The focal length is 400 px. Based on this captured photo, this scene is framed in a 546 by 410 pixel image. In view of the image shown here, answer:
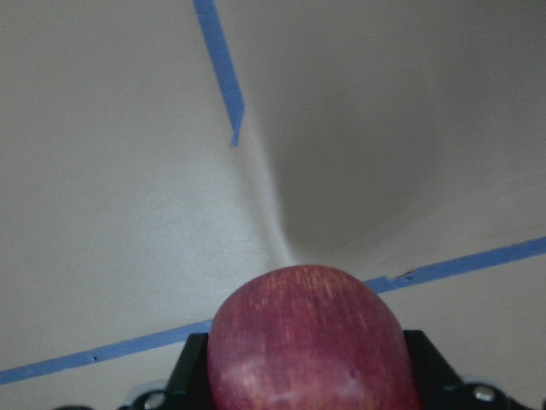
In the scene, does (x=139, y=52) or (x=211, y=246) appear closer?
(x=139, y=52)

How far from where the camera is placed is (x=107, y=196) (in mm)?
222

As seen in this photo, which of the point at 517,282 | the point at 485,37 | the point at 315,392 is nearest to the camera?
the point at 315,392

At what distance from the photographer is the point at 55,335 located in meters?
0.251

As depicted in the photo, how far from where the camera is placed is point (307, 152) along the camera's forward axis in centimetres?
20.7

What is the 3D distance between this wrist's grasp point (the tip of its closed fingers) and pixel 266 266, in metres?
0.072

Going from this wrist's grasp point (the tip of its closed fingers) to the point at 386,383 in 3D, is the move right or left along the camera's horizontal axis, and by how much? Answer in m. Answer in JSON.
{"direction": "right", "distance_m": 0.021}

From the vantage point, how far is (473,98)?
0.634ft

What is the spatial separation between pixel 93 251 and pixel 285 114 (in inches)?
5.40

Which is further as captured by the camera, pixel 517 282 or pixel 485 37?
pixel 517 282

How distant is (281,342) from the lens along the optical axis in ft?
0.398

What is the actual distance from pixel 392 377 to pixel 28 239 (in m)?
0.217

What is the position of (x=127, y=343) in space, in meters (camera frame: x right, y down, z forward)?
(-0.092, 0.086, 0.248)

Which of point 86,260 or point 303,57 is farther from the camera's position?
point 86,260

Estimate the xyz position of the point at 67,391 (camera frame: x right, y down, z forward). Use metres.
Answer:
(-0.138, 0.124, 0.263)

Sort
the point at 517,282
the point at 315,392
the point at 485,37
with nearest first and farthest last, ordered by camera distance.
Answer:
the point at 315,392 < the point at 485,37 < the point at 517,282

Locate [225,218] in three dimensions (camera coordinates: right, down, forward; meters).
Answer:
(-0.027, 0.007, 0.221)

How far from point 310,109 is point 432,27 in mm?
68

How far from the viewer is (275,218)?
218mm

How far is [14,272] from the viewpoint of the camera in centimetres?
24.1

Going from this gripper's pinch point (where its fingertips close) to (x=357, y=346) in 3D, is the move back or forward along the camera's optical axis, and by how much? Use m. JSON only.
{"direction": "back", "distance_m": 0.041}

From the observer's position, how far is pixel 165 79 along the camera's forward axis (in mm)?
202

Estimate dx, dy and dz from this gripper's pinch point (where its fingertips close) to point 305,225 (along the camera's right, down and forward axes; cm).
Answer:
(0.5, -4.7, 5.8)

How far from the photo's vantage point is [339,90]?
0.646 ft

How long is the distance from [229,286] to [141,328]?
6.4cm

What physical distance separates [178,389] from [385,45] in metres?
0.170

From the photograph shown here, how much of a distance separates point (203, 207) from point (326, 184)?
0.069 metres
